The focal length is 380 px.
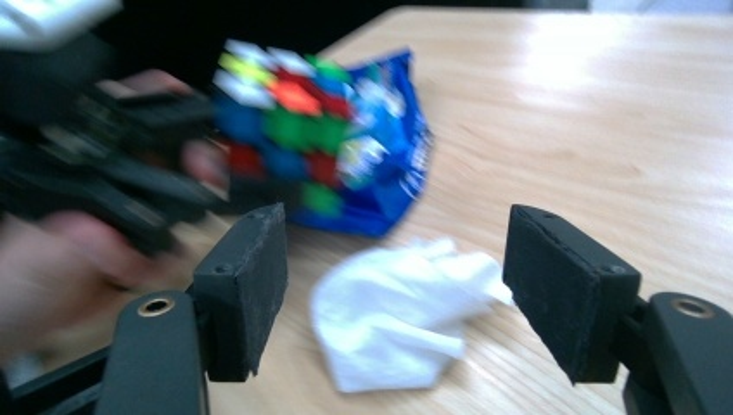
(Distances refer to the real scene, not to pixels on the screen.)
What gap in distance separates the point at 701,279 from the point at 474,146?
167 millimetres

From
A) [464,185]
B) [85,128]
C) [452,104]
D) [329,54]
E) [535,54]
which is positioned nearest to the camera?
[85,128]

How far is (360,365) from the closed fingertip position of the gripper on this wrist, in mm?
99

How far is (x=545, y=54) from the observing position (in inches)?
15.01

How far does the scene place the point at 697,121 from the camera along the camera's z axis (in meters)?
0.261

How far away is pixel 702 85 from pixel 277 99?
32.4 centimetres

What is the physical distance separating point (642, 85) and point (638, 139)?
7.5cm

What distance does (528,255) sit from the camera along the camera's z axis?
3.55 inches

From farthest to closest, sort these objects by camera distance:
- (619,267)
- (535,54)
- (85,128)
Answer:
(535,54)
(85,128)
(619,267)

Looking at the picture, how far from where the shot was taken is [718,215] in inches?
8.14

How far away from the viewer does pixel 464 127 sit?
327 millimetres

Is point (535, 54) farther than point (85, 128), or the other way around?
point (535, 54)

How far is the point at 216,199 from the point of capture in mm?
167

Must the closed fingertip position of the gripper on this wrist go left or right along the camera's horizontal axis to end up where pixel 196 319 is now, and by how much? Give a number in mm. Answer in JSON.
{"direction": "left", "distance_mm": 37}

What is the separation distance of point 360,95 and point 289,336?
8.87 inches

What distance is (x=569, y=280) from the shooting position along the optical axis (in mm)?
74

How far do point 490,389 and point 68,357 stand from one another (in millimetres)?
259

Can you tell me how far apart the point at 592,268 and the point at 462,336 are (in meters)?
0.138

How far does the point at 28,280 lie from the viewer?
166 millimetres

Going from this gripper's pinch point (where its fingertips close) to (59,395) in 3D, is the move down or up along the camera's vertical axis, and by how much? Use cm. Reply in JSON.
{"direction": "down", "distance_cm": 2.0}

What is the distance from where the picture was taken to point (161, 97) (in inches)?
8.25

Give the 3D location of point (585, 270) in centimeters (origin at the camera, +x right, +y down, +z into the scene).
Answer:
(4.1, 1.1, 6.9)

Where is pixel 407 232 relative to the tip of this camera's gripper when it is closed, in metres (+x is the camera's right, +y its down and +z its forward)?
(0.020, 0.008, 0.144)

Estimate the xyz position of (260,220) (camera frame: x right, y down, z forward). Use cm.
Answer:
(-2.5, 0.3, 8.8)

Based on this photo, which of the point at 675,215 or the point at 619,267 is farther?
the point at 675,215

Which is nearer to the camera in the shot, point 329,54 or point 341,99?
point 341,99

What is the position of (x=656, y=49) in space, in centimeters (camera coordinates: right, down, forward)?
(26.4, -14.4, 33.7)
